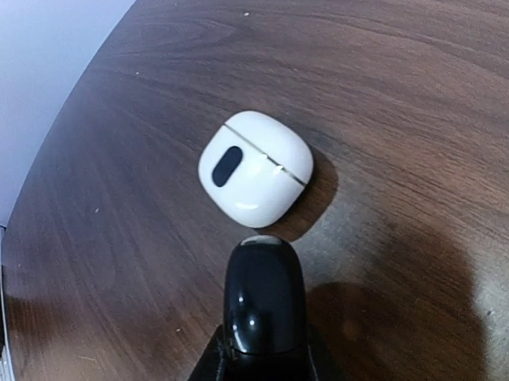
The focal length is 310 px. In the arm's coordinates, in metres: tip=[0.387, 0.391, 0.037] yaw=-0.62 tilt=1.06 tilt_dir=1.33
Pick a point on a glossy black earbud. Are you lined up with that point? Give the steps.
Glossy black earbud: pixel (265, 308)
Spot straight below the gripper: (265, 340)
Gap right in the picture ≈ 0.014 m
Gap up in the picture ≈ 0.008 m
Picture right, in the arm's axes = (cos(yaw), sin(yaw)) = (cos(-0.62), sin(-0.62)) = (0.814, -0.581)
Picture up, in the arm's axes = (-sin(yaw), cos(yaw)) = (0.581, 0.814)
Move = gap right * picture right + gap up * picture up = 0.014 * (0.814, -0.581) + 0.008 * (0.581, 0.814) = (0.016, -0.002) m
New position = tip + move = (0.387, 0.391) + (0.016, -0.002) = (0.403, 0.389) m
Distance to move = sqrt(0.016^2 + (-0.002)^2) = 0.016 m
Lined up (within 0.02 m)? 0.016 < 0.02, so yes
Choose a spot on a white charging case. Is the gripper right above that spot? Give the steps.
White charging case: pixel (254, 168)
Spot straight below the gripper: (265, 340)
Gap right in the picture ≈ 0.000 m
Gap up in the picture ≈ 0.064 m
Picture right, in the arm's axes = (cos(yaw), sin(yaw)) = (cos(-0.62), sin(-0.62)) = (0.814, -0.581)
Picture up, in the arm's axes = (-sin(yaw), cos(yaw)) = (0.581, 0.814)
Move = gap right * picture right + gap up * picture up = 0.000 * (0.814, -0.581) + 0.064 * (0.581, 0.814) = (0.037, 0.052) m
New position = tip + move = (0.387, 0.391) + (0.037, 0.052) = (0.424, 0.443) m
Distance to move = sqrt(0.037^2 + 0.052^2) = 0.064 m
Lined up (within 0.02 m)? 0.064 >= 0.02, so no
